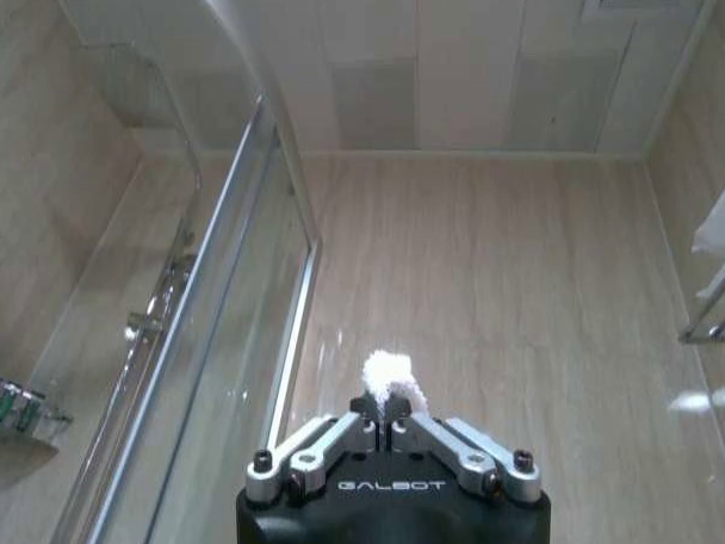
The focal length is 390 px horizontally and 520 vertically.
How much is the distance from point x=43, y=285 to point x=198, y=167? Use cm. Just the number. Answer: 58
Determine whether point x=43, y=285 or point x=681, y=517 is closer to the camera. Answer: point x=681, y=517
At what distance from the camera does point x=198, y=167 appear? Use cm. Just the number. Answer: 147
